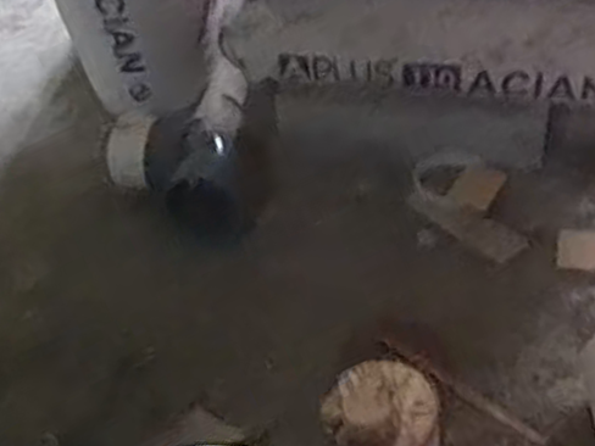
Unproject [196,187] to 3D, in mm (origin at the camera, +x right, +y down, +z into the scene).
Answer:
(-118, -42, 1096)

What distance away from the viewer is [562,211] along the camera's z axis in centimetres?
111.5

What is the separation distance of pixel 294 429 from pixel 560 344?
30.0cm

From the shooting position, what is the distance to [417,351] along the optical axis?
922 millimetres

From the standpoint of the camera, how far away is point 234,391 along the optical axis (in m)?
0.92

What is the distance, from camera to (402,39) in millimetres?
1106

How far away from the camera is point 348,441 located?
75.9 cm

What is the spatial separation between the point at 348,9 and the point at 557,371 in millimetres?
486

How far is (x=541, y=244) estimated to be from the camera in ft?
3.40

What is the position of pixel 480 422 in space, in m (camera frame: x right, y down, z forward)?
(0.176, 0.191, 0.875)

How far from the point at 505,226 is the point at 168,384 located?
1.365 feet

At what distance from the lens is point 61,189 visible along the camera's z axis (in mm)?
1217

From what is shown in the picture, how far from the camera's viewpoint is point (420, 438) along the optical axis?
77.1 cm

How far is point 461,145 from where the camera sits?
114.0 cm

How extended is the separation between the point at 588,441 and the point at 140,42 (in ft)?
2.51

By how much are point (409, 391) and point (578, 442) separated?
185mm

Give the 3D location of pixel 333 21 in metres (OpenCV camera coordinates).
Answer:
(0.043, -0.240, 1.126)

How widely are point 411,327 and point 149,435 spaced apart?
291mm
